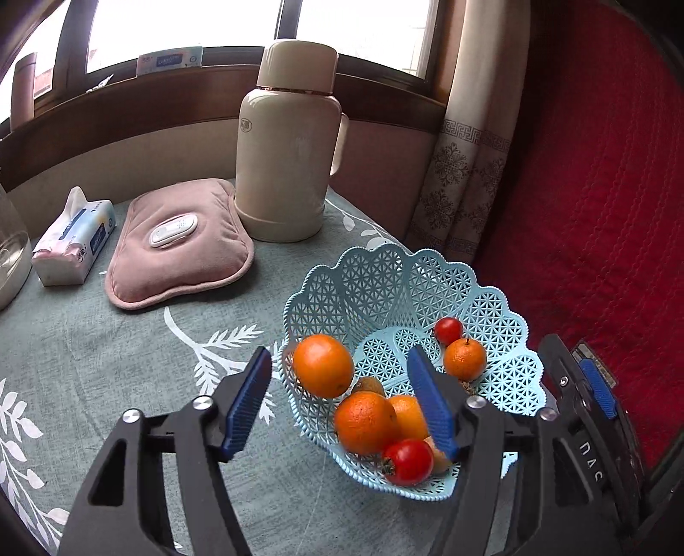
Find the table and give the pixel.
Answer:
[86, 351]

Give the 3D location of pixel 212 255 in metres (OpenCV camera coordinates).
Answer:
(-0.120, -0.025, 0.227)

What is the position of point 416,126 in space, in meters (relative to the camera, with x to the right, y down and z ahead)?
(0.230, -0.467, 0.666)

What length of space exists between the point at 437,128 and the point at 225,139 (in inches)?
25.70

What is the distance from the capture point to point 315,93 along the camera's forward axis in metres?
0.23

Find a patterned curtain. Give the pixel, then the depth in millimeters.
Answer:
(466, 141), 641 millimeters

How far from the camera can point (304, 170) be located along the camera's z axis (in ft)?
0.91

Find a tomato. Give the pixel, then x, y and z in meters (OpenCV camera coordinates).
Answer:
(408, 462), at (0.035, 0.090, 0.106)

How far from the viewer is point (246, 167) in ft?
0.88

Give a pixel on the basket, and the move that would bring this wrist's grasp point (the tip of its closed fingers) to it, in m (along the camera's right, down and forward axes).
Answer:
(385,278), offset (0.044, -0.038, 0.116)

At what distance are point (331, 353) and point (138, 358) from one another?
0.17 meters

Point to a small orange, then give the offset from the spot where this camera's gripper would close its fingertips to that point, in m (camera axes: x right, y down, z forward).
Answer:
(465, 359), offset (0.103, 0.028, 0.060)

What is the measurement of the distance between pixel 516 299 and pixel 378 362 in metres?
0.89

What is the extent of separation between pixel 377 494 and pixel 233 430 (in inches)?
5.21

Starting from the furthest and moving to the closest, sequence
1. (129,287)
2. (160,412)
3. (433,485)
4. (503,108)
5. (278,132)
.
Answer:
(503,108), (278,132), (129,287), (160,412), (433,485)

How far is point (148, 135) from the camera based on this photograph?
12.76 inches

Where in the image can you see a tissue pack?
(75, 240)

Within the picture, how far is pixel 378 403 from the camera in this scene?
0.13m

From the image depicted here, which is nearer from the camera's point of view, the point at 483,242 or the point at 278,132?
the point at 278,132

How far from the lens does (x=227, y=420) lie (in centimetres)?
6.5

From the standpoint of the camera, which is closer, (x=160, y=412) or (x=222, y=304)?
(x=160, y=412)

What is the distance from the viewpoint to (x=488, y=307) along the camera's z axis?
8.99 inches

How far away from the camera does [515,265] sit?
2.667 feet
